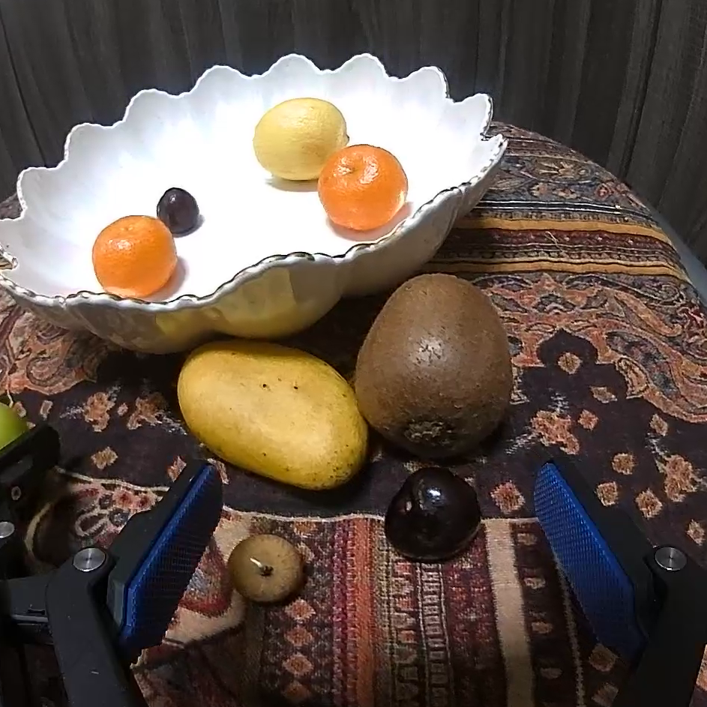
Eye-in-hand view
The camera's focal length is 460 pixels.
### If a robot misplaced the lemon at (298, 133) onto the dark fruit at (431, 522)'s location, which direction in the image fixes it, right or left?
left

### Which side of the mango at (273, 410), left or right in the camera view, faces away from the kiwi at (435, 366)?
left

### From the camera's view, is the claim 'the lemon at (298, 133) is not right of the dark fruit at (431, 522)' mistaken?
no

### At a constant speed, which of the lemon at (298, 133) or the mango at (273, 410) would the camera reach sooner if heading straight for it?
the mango

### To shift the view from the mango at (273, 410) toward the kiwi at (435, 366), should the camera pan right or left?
right

